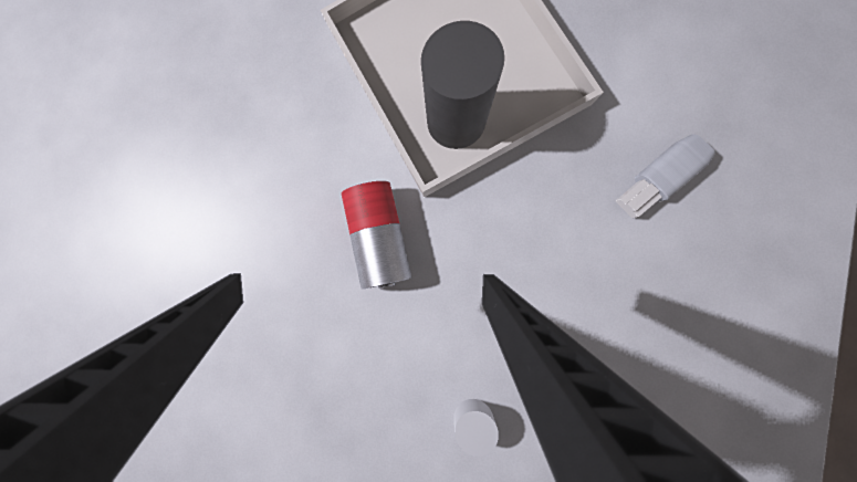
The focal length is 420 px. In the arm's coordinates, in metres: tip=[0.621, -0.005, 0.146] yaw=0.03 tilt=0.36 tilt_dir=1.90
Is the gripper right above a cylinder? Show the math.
Cylinder: at (460, 81)
Spot straight below the gripper: (390, 280)
Gap right in the picture ≈ 0.031 m
Gap up in the picture ≈ 0.075 m
Picture right, in the arm's axes = (cos(yaw), sin(yaw)) = (cos(0.03), sin(0.03)) = (1.000, 0.030)
Picture up, in the arm's axes = (-sin(yaw), cos(yaw)) = (-0.030, 1.000)
Move = gap right · picture right + gap up · picture up = 0.031 · (1.000, 0.030) + 0.075 · (-0.030, 1.000) = (0.029, 0.076) m
Goal = tip + move = (0.621, -0.005) + (0.029, 0.076) = (0.650, 0.071) m
Length of the move = √(0.029² + 0.076²) = 0.081 m
Lined up (within 0.02 m)? 0.081 ≥ 0.02, so no
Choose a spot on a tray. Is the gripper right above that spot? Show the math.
Tray: at (431, 1)
Spot straight below the gripper: (390, 280)
Gap right in the picture ≈ 0.020 m
Gap up in the picture ≈ 0.152 m
Picture right, in the arm's axes = (cos(yaw), sin(yaw)) = (cos(0.03), sin(0.03)) = (1.000, 0.030)
Picture up, in the arm's axes = (-sin(yaw), cos(yaw)) = (-0.030, 1.000)
Move = gap right · picture right + gap up · picture up = 0.020 · (1.000, 0.030) + 0.152 · (-0.030, 1.000) = (0.015, 0.153) m
Goal = tip + move = (0.621, -0.005) + (0.015, 0.153) = (0.636, 0.148) m
Length of the move = √(0.015² + 0.153²) = 0.154 m
Lined up (within 0.02 m)? 0.154 ≥ 0.02, so no
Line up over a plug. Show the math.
Plug: at (667, 175)
Spot straight below the gripper: (390, 280)
Gap right in the picture ≈ 0.130 m
Gap up in the picture ≈ 0.049 m
Picture right, in the arm's axes = (cos(yaw), sin(yaw)) = (cos(0.03), sin(0.03)) = (1.000, 0.030)
Picture up, in the arm's axes = (-sin(yaw), cos(yaw)) = (-0.030, 1.000)
Move = gap right · picture right + gap up · picture up = 0.130 · (1.000, 0.030) + 0.049 · (-0.030, 1.000) = (0.129, 0.053) m
Goal = tip + move = (0.621, -0.005) + (0.129, 0.053) = (0.750, 0.048) m
Length of the move = √(0.129² + 0.053²) = 0.139 m
Lined up before the move (within 0.02 m)? 0.139 ≥ 0.02, so no
